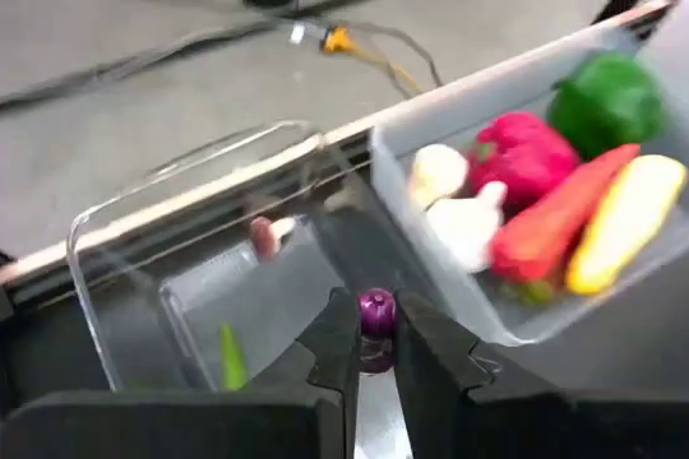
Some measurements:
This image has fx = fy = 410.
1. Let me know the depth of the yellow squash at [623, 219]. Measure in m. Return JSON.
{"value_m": 0.283}
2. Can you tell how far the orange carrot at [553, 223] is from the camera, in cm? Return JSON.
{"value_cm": 28.1}
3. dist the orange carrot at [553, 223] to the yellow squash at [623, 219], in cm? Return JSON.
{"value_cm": 5.0}
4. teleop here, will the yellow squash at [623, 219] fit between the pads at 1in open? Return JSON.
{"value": false}
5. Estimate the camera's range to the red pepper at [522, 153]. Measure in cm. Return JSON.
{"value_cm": 30.5}
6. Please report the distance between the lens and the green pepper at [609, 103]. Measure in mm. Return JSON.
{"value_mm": 324}
